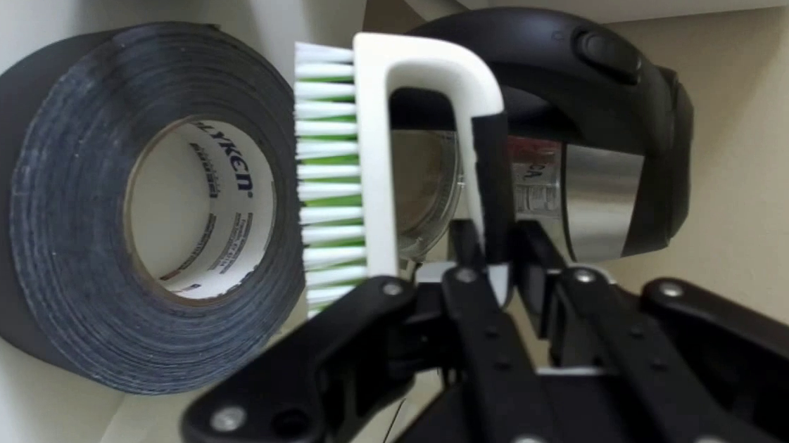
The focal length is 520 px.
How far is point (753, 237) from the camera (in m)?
0.588
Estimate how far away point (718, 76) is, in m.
0.569
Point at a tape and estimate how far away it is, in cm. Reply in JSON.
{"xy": [124, 245], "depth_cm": 18.9}
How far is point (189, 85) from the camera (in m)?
0.207
